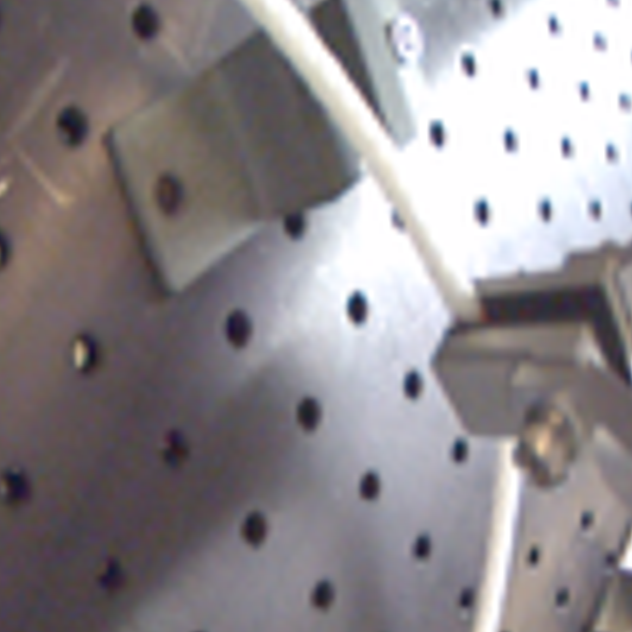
Input: does the clip at 211,148 exceed 70 millimetres in distance from the camera
(Y/N)
Output: Y
Input: Can you tell if the point at 110,243 is more than 200 millimetres away from the camera? (Y/N)
Output: N
Input: Estimate the camera's range to the point at 15,224. I need it in mm. A rough figure will do. Don't use digits.
Output: One hundred seventeen millimetres
